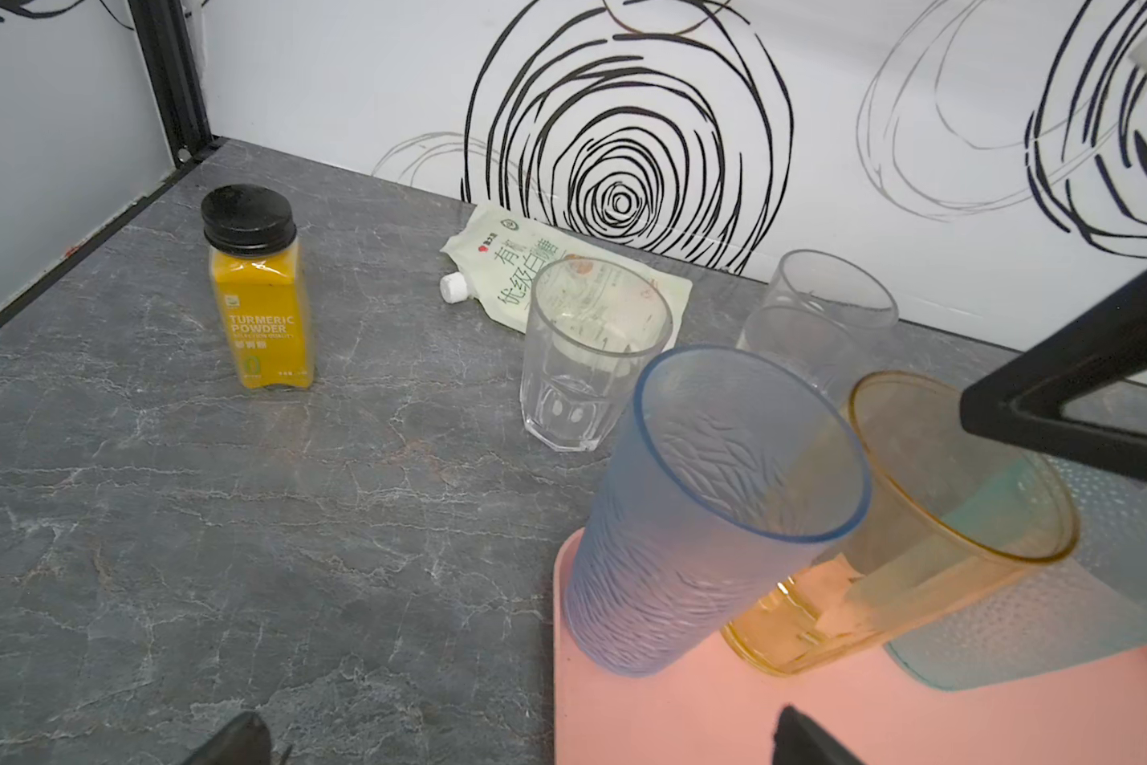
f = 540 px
How far should the jaws open to grab the yellow bottle seen at column 247, row 213, in inches? Round it. Just the number.
=> 2
What depth does the camera see the white spouted pouch seen at column 504, row 247 at, in inches? Round it. Just the number.
=> 18
